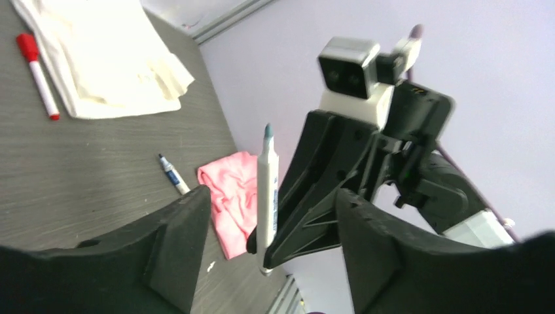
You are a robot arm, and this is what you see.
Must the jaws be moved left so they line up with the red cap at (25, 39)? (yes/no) Yes
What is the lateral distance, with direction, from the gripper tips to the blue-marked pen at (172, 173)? Left 17.3 cm
